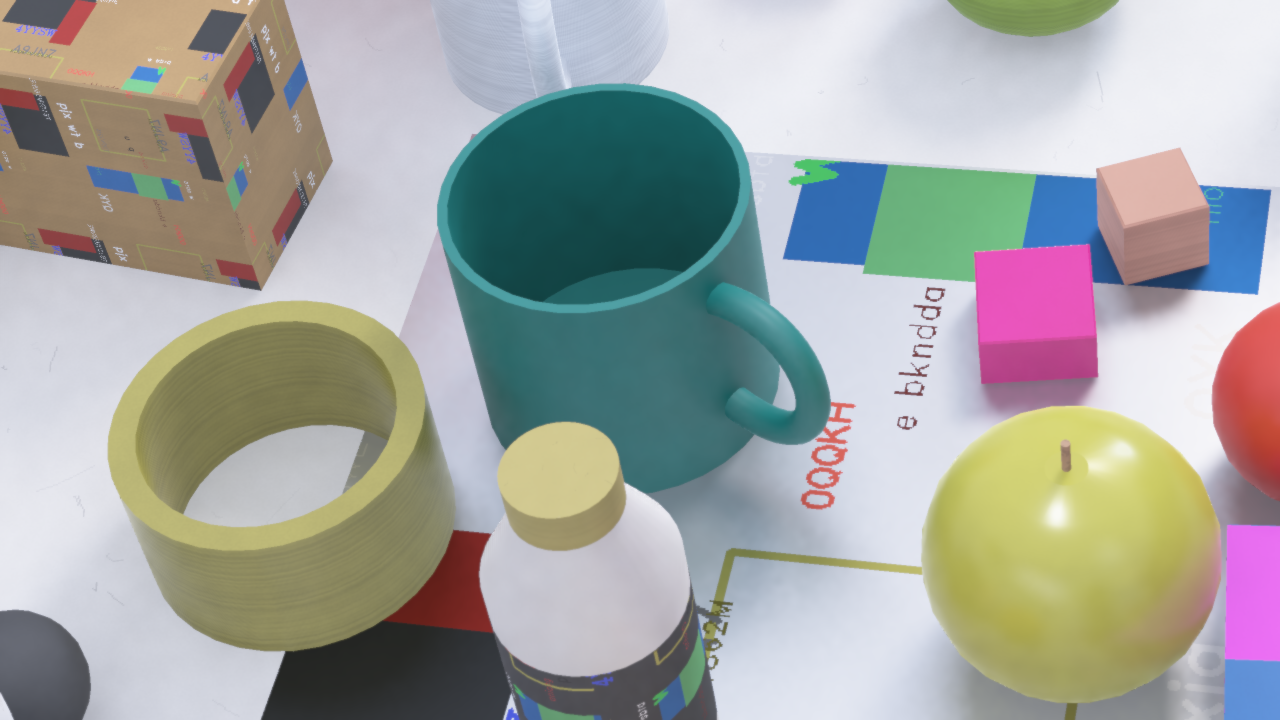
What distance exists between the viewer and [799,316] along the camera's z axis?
0.92m

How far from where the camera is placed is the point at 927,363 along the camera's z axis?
89.7 centimetres

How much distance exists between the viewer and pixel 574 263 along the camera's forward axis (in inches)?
36.47

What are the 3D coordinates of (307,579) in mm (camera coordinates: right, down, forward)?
(-93, 61, 836)

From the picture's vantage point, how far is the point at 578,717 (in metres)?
0.76

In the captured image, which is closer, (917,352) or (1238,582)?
(1238,582)

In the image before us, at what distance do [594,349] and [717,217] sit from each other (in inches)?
3.34

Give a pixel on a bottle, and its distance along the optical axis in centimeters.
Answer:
[590, 588], 73.4 centimeters

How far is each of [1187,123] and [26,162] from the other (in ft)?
1.20

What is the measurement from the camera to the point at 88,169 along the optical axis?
935mm

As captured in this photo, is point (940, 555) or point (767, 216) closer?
point (940, 555)

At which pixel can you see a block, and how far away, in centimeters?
[1035,314], 87.9 centimeters

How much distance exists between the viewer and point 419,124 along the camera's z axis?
99.5 cm

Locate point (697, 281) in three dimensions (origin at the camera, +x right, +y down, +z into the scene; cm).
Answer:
(1.6, -2.2, 82.5)

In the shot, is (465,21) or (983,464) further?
(465,21)

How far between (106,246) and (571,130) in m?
0.17

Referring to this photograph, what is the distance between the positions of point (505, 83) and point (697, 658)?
0.889 ft

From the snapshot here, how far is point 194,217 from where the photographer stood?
0.94 metres

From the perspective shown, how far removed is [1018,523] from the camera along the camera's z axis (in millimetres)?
766
